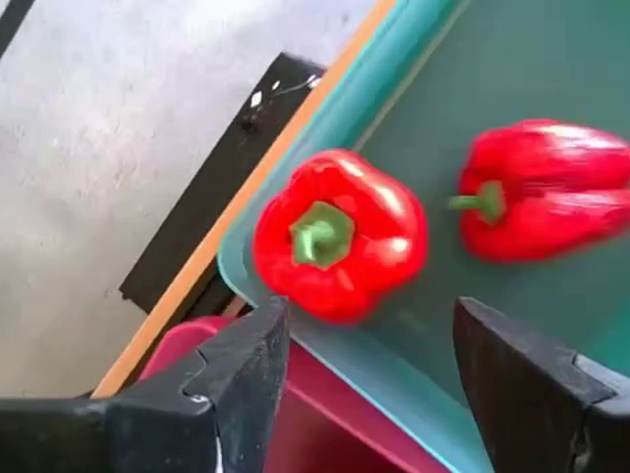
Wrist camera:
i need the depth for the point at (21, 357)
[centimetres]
About 127.0 centimetres from the camera.

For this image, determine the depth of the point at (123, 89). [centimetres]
Approximately 118.6 centimetres.

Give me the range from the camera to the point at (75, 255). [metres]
Looks like 1.222 metres.

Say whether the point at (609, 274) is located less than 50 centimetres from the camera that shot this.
Yes

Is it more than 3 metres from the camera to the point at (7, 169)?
No

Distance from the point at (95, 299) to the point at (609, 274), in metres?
Somewhere around 1.256 metres.

